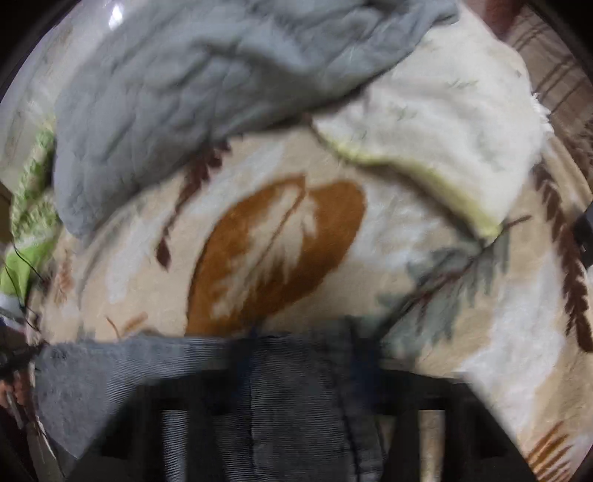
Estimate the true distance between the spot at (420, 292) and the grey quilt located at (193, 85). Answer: 9.0 inches.
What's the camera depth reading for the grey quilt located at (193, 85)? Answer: 5.3 inches.
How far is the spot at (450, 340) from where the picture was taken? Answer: 3.8 inches.
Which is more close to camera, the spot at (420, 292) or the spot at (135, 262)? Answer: The spot at (420, 292).
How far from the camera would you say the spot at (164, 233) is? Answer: 7.9 inches.
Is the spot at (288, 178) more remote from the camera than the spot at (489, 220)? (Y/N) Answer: Y.
